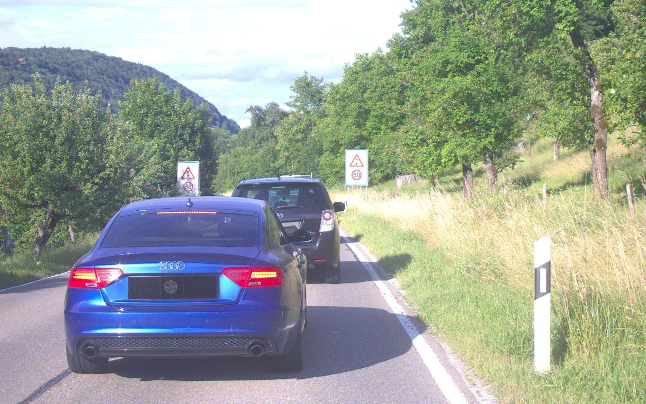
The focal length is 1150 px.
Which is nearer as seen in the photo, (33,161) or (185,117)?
(33,161)

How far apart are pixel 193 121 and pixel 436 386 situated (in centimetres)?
6313

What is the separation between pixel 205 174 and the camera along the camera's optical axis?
6577 cm

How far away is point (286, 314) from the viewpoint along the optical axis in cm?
817

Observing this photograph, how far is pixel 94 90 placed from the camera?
1593 inches

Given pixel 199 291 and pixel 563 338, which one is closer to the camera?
pixel 199 291

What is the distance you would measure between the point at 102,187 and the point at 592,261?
30.1 meters

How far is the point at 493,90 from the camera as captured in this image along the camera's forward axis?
34.9 meters

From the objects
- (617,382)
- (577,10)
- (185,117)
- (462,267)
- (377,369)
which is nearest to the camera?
(617,382)

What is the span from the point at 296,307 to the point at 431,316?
4.93 meters

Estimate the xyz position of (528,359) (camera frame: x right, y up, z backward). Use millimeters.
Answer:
(1733, -1340, -9607)

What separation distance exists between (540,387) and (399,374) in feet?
5.00

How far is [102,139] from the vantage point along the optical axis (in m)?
40.7

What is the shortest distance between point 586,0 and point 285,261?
599 inches

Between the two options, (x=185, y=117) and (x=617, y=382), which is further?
(x=185, y=117)

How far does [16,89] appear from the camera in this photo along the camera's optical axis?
4017cm

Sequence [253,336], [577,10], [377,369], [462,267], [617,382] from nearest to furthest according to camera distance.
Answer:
[617,382] → [253,336] → [377,369] → [462,267] → [577,10]

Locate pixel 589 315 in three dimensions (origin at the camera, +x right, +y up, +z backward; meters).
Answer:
(2.19, -0.95, -9.38)

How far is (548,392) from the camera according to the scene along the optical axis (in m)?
7.93

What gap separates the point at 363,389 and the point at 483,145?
89.6ft

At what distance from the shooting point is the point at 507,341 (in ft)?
32.5

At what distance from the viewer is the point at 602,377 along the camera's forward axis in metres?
8.26

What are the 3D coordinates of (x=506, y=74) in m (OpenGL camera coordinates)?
(5.57, 3.68, -34.64)
